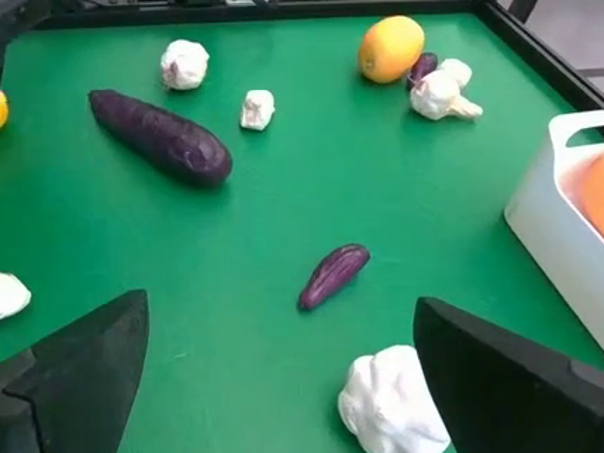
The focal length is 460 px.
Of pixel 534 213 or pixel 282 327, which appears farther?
pixel 534 213

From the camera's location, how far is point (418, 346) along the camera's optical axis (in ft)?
0.356

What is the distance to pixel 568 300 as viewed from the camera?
33.5 centimetres

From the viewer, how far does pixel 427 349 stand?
104 millimetres

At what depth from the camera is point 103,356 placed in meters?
0.074

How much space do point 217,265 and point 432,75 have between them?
275mm

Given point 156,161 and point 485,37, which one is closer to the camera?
point 156,161

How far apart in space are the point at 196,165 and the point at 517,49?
436 millimetres

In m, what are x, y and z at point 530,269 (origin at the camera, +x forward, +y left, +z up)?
(0.352, -0.163, -0.031)

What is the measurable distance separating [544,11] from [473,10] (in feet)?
7.831

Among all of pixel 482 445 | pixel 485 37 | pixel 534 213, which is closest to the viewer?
pixel 482 445

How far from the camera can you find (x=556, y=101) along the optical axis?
0.510 m

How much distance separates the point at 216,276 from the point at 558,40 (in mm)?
2637

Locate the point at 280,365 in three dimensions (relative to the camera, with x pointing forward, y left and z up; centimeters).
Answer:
(27.0, 1.3, -8.2)

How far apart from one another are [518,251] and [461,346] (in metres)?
0.299

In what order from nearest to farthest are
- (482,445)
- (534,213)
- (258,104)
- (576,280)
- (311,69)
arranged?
(482,445) → (576,280) → (534,213) → (258,104) → (311,69)

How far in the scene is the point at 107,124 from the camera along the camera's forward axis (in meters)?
0.370

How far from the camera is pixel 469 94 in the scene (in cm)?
49.5

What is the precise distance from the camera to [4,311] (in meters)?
0.244

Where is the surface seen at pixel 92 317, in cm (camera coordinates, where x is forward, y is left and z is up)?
(8.3, 4.0, -1.8)

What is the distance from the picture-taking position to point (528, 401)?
75 millimetres

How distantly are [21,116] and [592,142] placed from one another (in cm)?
52.0

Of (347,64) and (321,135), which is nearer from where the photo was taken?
(321,135)
